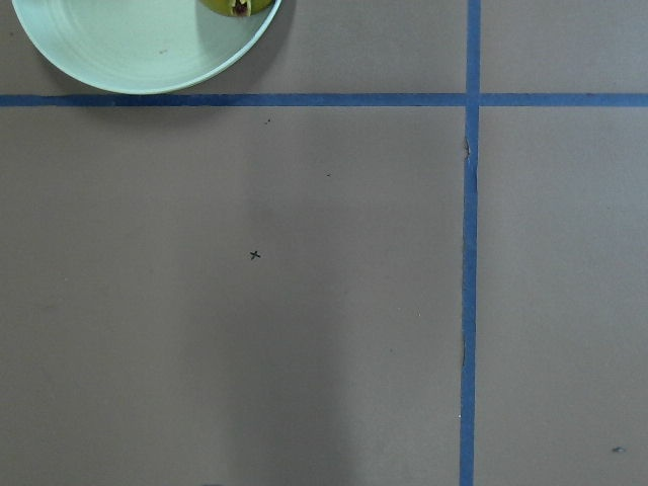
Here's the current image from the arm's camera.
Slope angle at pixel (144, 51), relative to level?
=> 6°
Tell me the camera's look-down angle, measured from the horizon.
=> 85°
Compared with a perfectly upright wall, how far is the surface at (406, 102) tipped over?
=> 90°
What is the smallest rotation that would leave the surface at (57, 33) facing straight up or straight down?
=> 36°
